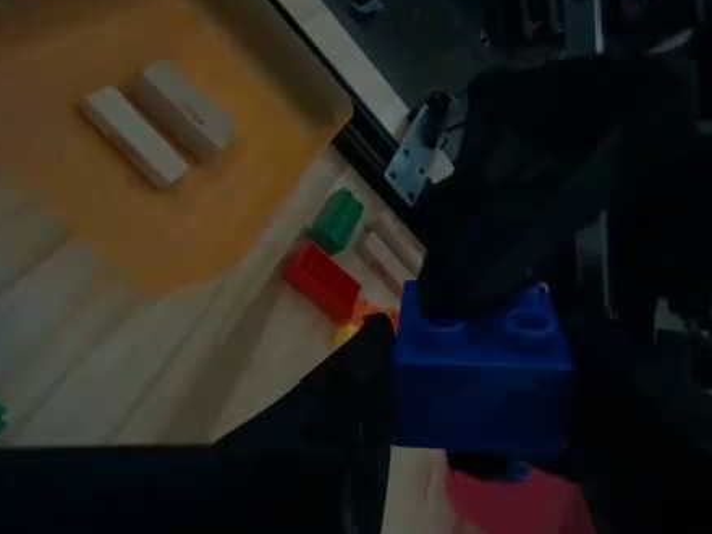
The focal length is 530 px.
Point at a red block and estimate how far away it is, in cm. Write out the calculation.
Location: (316, 274)
Opposite edges: (292, 255), (353, 306)
Apparent span = sqrt((353 - 292)^2 + (306 - 255)^2) = 80 px
Real span ≈ 6.9 cm
Distance from the camera = focal length * real span / apparent span = 530 * 6.9 / 80 = 45.7 cm
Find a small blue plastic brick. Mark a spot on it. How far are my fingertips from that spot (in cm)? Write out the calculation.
Where the fingertips would meet: at (480, 344), depth ≈ 11.0 cm
Small blue plastic brick: at (484, 369), depth ≈ 8.7 cm
Ahead = object depth - fingertip depth = 8.7 - 11.0 = -2.3 cm
Right of the fingertips ≈ -0.1 cm
Down from the fingertips ≈ 0.0 cm
Total distance = sqrt(ahead^2 + right^2 + down^2) = sqrt((-2.3)^2 + (-0.1)^2 + 0.0^2) = 2.3 cm
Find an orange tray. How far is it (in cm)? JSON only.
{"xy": [57, 39], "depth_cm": 35.9}
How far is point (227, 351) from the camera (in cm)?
37.3
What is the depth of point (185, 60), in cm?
44.5
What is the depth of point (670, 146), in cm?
12.5
